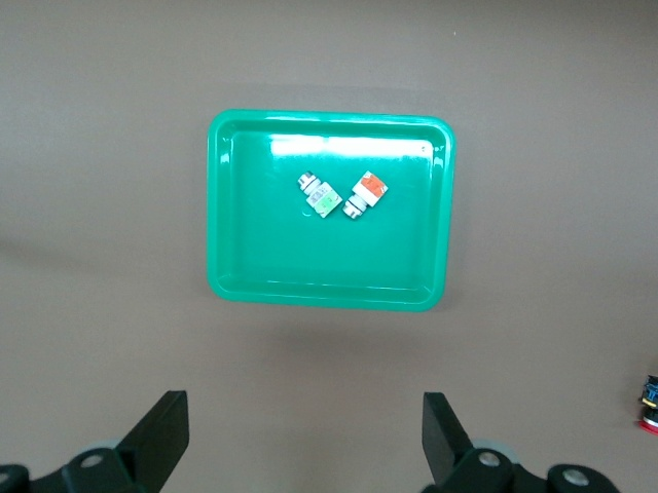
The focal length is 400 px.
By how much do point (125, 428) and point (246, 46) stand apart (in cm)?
61.3

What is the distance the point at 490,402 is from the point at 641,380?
0.22m

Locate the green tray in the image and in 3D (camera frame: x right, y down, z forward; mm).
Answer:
(231, 258), at (-147, 11, 584)

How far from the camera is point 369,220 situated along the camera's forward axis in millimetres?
571

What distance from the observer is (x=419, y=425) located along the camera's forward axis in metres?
0.61

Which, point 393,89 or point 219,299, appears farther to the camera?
point 219,299

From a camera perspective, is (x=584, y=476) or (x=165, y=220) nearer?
(x=584, y=476)

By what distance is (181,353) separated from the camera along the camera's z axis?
0.61 metres

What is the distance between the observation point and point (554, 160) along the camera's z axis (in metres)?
0.55

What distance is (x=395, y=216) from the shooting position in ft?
1.86

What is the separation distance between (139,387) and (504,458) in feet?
2.12

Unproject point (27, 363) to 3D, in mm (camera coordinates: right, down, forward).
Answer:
(-485, 178, 628)

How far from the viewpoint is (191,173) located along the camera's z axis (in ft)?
1.89

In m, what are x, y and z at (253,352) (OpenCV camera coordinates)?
(-0.120, 0.155, 0.605)

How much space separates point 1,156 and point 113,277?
0.789ft

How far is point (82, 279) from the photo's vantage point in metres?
0.60

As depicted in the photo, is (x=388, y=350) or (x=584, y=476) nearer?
(x=584, y=476)

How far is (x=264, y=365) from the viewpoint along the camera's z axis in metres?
0.61
